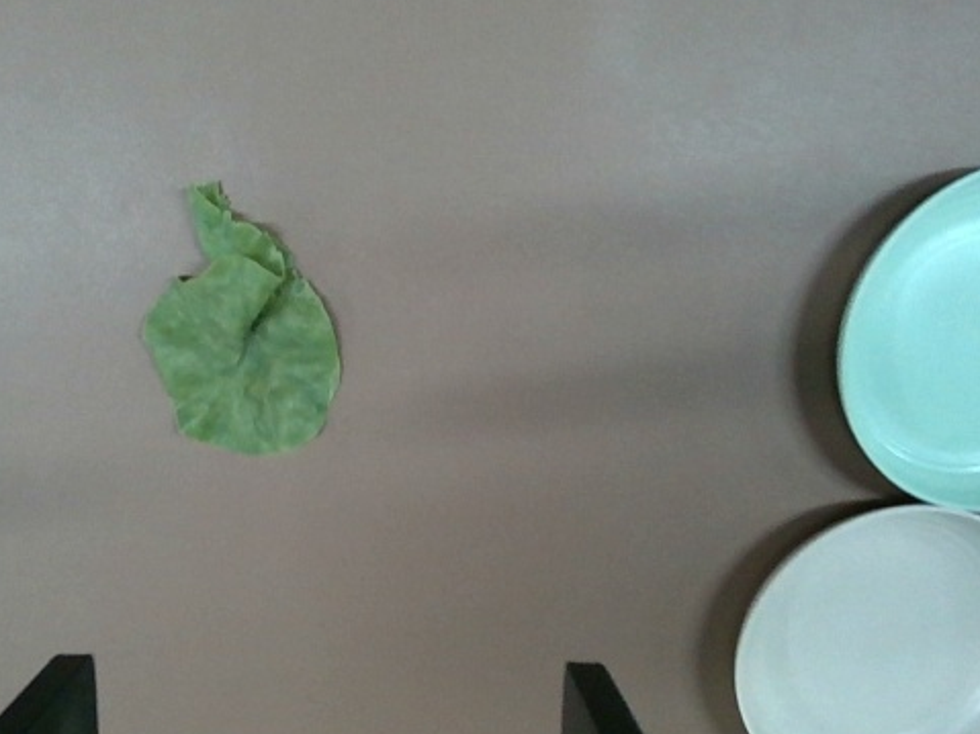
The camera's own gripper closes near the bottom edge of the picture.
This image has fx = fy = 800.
Operator: Along the approach vector, what's the offset from the TCP to the blue plate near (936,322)?
Robot: Something like 292 mm.
Operator: Identify whether the blue plate is left or right of the gripper in the image.
Robot: Right.
